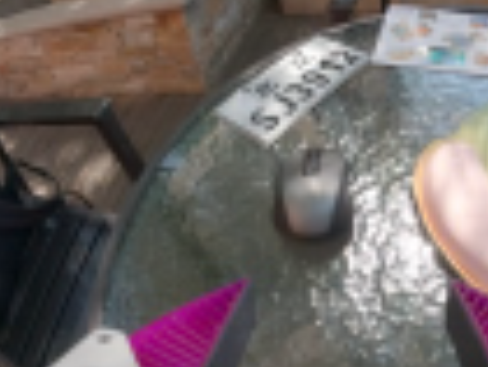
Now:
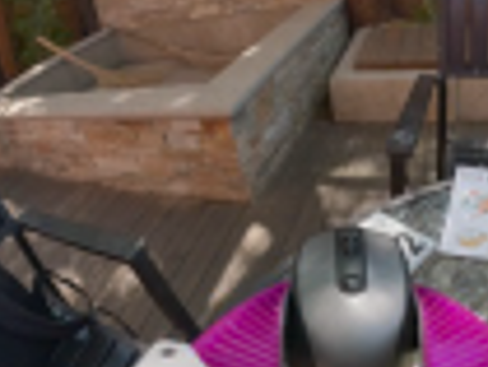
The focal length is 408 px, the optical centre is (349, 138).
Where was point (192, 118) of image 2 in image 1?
[146, 12]
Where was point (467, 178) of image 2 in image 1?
[398, 12]
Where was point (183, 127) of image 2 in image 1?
[137, 23]
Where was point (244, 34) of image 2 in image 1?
out of view
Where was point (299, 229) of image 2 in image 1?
hidden
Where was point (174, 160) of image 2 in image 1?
[130, 58]
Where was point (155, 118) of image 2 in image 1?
[110, 18]
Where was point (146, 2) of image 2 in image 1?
out of view
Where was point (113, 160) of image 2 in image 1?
[71, 67]
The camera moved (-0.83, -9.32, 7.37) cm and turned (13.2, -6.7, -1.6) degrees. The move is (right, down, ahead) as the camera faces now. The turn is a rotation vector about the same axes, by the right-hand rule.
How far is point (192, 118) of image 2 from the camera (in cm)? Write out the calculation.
Same point in image 1: (146, 12)
Lens distortion: too large to triangulate
Estimated depth ≈ 152.3 cm
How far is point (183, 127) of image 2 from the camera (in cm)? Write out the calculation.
Same point in image 1: (137, 23)
Lens distortion: too large to triangulate
Estimated depth ≈ 155.9 cm
